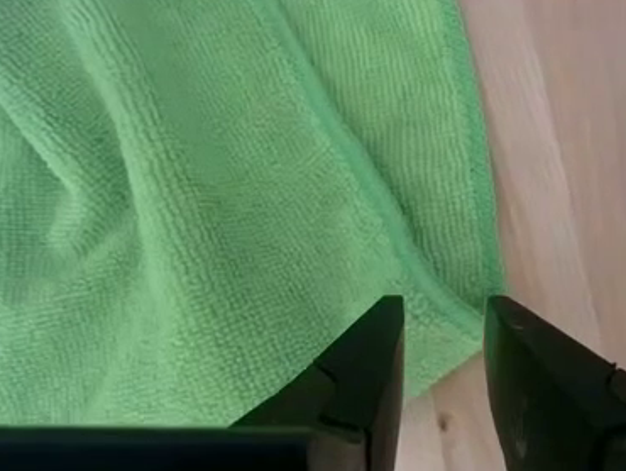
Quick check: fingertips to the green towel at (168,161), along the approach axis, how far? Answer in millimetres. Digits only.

49

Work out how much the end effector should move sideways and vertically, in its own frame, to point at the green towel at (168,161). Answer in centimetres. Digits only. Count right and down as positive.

-7.1, -2.3

